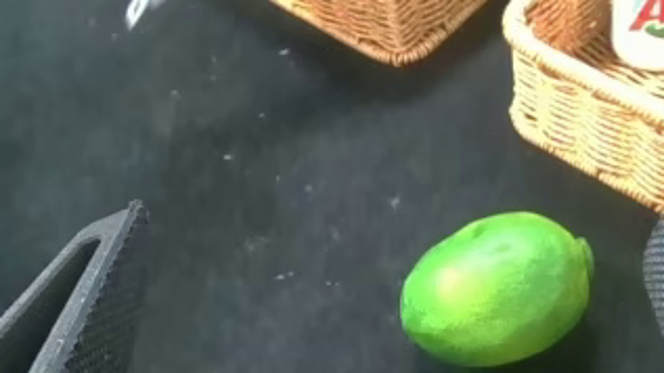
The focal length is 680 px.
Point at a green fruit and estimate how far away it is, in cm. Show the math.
Location: (499, 281)
Opposite edges: (403, 289), (589, 289)
Apparent size = 589 - 403 = 186 px
Physical size ~ 7.8 cm
Depth = focal length * physical size / apparent size = 680 * 7.8 / 186 = 28.5 cm
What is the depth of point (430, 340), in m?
0.29
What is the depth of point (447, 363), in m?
0.32
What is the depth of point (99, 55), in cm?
51.9
